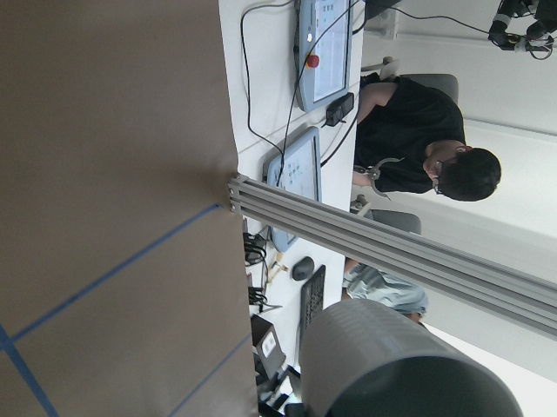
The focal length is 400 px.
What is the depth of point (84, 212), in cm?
48.1
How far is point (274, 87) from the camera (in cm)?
88.5
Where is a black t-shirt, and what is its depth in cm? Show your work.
Pixel: (420, 116)
Edge pixels: (380, 171), (448, 96)
Span in pixels = √((448 − 380)² + (171 − 96)²) = 101 px
True span ≈ 40.0 cm
Depth = focal length × true span / span in pixels = 400 × 40.0 / 101 = 158.4 cm
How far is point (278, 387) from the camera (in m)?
1.339
